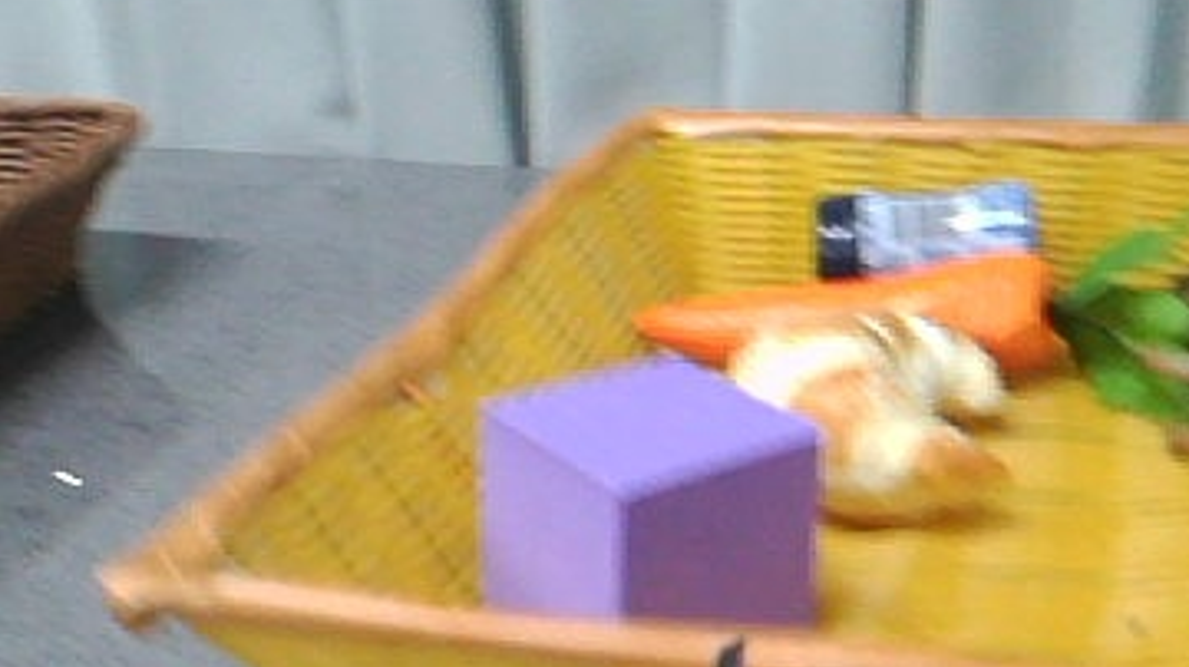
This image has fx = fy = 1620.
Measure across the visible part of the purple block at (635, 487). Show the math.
Actual size ≈ 7.9 cm
Edge pixels: (485, 483), (818, 493)
Apparent size = √((818 - 485)² + (493 - 483)²) = 333 px
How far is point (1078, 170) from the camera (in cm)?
60.4
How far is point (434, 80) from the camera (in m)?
0.810
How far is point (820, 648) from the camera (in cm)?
28.1
